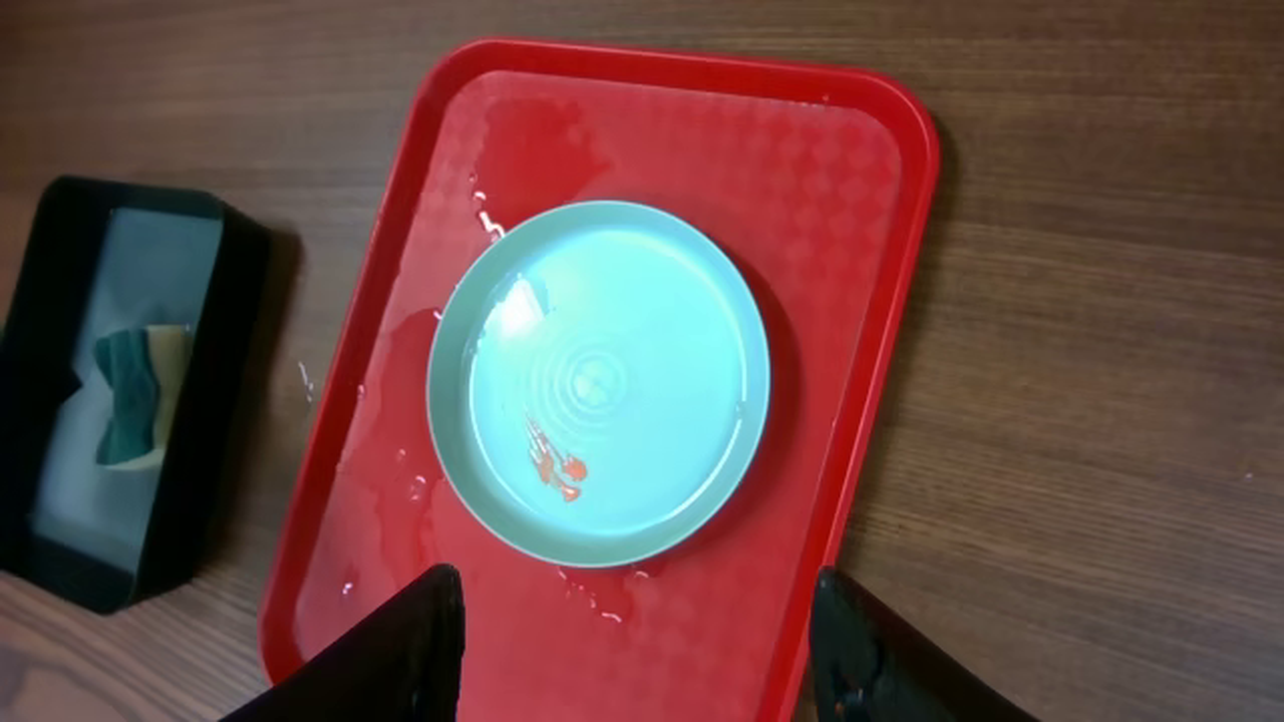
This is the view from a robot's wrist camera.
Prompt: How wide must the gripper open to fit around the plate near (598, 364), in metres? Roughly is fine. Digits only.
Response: 0.19

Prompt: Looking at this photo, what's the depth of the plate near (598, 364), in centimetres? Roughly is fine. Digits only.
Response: 34

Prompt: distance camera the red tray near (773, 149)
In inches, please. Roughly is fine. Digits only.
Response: 13

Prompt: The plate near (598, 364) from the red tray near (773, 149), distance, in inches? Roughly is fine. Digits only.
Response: 6

